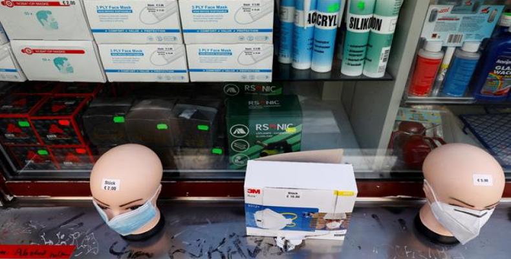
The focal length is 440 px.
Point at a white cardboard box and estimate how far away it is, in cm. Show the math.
Position in the image: (299, 196)
Edge pixels: (244, 197), (356, 196)
Apparent size = sqrt((356 - 244)**2 + (197 - 196)**2) = 112 px
Real size ~ 23.5 cm
Distance from the camera = focal length * real size / apparent size = 440 * 23.5 / 112 = 92.3 cm
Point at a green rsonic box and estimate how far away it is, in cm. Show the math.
Position in the image: (262, 127)
Edge pixels: (228, 142), (301, 110)
Apparent size = sqrt((301 - 228)**2 + (142 - 110)**2) = 80 px
Real size ~ 18.3 cm
Distance from the camera = focal length * real size / apparent size = 440 * 18.3 / 80 = 100.7 cm
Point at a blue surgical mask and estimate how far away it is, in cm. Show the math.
Position in the image: (130, 217)
Edge pixels: (107, 223), (156, 211)
Apparent size = sqrt((156 - 107)**2 + (223 - 211)**2) = 50 px
Real size ~ 10.7 cm
Distance from the camera = focal length * real size / apparent size = 440 * 10.7 / 50 = 94.2 cm
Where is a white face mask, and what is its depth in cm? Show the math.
Position in the image: (458, 218)
Edge pixels: (427, 201), (480, 229)
Apparent size = sqrt((480 - 427)**2 + (229 - 201)**2) = 60 px
Real size ~ 12.1 cm
Distance from the camera = focal length * real size / apparent size = 440 * 12.1 / 60 = 88.7 cm
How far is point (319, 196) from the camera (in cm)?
88.7
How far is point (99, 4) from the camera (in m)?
0.80
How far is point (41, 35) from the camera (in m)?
0.83
